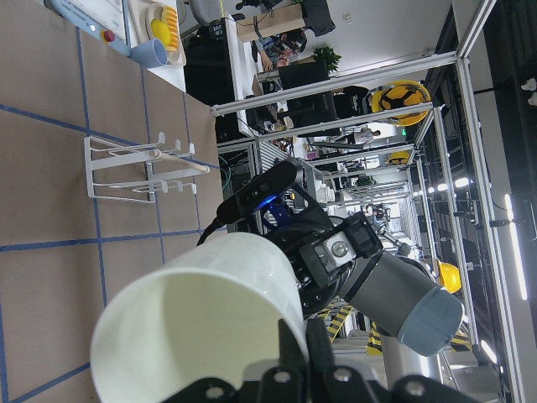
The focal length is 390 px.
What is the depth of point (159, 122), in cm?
114.1
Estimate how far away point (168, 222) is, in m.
1.10
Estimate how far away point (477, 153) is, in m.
1.31
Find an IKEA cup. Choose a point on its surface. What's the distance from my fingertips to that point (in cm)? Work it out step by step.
Where the fingertips would meet: at (301, 342), depth ≈ 16.0 cm
IKEA cup: at (196, 319), depth ≈ 21.2 cm
Forward = object depth - fingertip depth = 21.2 - 16.0 = 5.2 cm
Right of the fingertips ≈ -5.3 cm
Down from the fingertips ≈ 0.6 cm
Distance = √(forward² + right² + down²) = √(5.2² + (-5.3)² + 0.6²) = 7.4 cm
